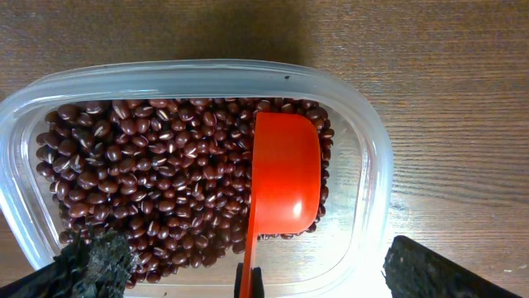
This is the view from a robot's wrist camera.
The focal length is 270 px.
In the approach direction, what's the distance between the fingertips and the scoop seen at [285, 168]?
26 millimetres
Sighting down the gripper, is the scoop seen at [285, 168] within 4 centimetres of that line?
Yep
